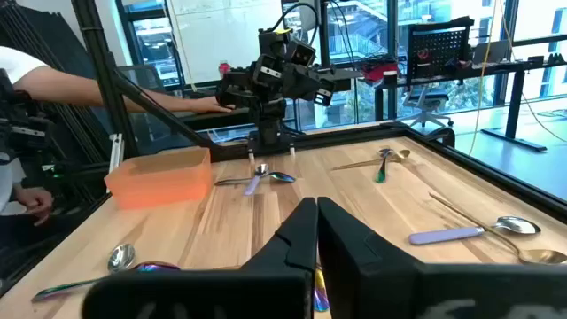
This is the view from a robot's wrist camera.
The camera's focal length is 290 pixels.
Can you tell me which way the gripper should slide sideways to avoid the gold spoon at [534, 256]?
left

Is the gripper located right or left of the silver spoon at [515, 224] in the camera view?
left

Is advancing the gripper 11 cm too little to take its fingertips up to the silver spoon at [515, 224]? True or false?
true

